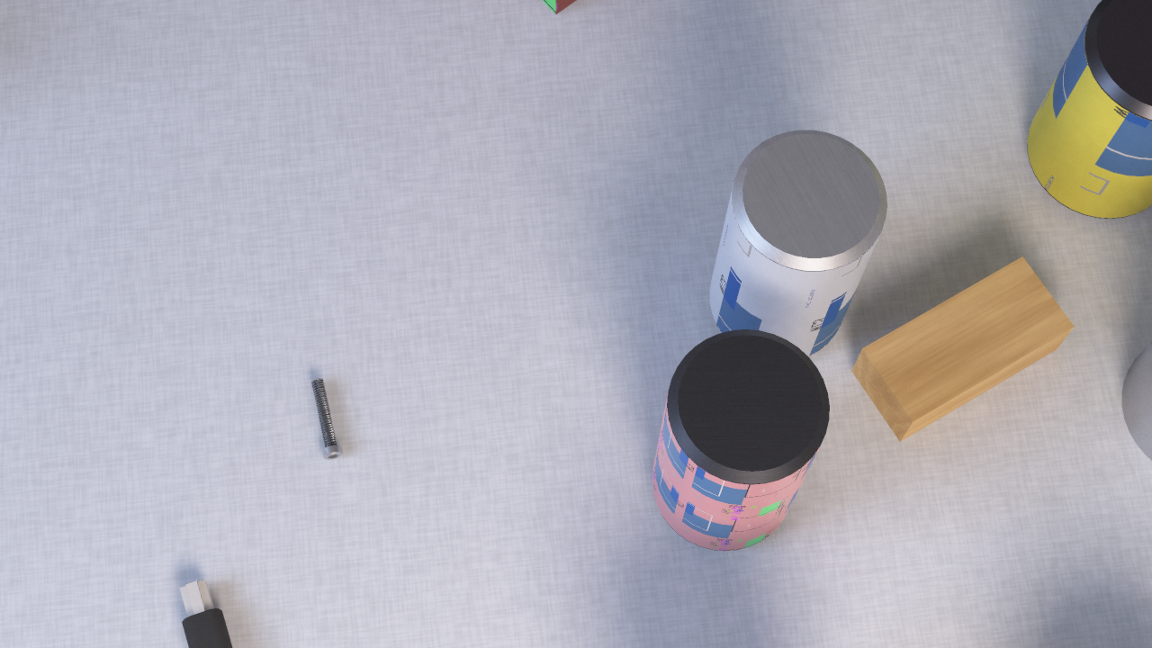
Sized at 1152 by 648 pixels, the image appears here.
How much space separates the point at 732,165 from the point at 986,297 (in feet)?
0.475

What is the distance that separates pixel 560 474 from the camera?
0.821 metres

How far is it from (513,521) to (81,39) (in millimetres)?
339

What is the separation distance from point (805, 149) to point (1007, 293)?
143 millimetres

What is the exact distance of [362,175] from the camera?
0.875m

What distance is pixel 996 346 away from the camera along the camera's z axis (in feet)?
2.668

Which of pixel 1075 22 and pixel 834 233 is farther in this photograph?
pixel 1075 22

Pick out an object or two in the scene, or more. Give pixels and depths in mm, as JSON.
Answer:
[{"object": "block", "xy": [961, 348], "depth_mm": 812}]

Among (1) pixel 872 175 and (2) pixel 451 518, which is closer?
(1) pixel 872 175

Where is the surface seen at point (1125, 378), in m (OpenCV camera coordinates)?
(0.264, 0.026, 0.840)

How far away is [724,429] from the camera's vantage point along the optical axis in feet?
2.302

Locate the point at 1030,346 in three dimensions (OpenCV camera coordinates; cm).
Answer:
(21.2, 1.0, 81.3)

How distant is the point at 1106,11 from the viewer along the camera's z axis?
78.7cm

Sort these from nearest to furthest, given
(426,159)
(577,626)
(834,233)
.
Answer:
(834,233), (577,626), (426,159)

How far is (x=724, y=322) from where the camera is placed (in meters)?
0.828

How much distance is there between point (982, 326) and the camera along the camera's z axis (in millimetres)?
817

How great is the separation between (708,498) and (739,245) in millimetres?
109

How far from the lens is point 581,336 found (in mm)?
846
